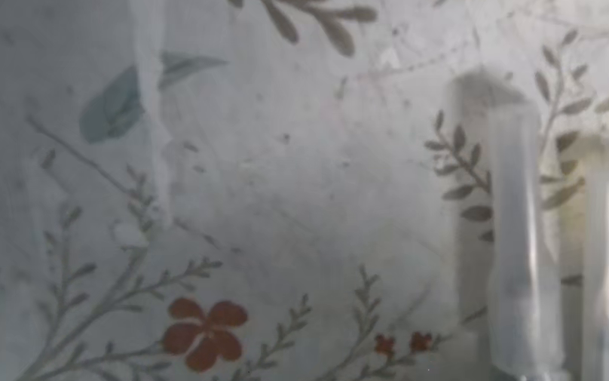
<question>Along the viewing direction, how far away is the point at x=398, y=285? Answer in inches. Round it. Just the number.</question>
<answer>3</answer>
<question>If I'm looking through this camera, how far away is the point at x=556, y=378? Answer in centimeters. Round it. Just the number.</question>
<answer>9</answer>
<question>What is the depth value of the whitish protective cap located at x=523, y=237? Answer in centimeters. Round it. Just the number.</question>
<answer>8</answer>
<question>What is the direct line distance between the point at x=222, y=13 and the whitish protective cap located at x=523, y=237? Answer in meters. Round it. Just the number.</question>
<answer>0.06</answer>
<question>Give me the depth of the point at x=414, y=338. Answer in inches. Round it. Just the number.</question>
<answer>4</answer>
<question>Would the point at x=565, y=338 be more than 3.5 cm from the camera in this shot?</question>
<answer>Yes.</answer>
